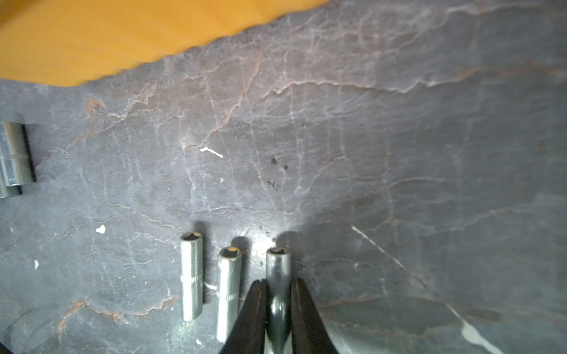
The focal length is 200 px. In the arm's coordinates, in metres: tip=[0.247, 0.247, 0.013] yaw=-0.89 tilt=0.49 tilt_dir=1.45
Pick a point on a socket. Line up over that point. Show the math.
Socket: at (278, 264)
Spot straight below the gripper: (278, 289)
Offset right in the image ≈ 0.001 m
Offset up in the image ≈ 0.014 m
Image right, in the arm's axes = (cos(yaw), sin(yaw)) = (cos(-0.89), sin(-0.89)) = (0.629, -0.777)
Image up, in the arm's axes = (-sin(yaw), cos(yaw)) = (0.777, 0.629)
Move = offset right × image right + offset up × image up = 0.001 × (0.629, -0.777) + 0.014 × (0.777, 0.629) = (0.012, 0.008) m
Goal = tip + move = (0.247, 0.247) + (0.012, 0.008) = (0.259, 0.255) m
Distance to move = √(0.012² + 0.008²) = 0.014 m
Lined up before the move (within 0.02 m)? 0.014 < 0.02, so yes
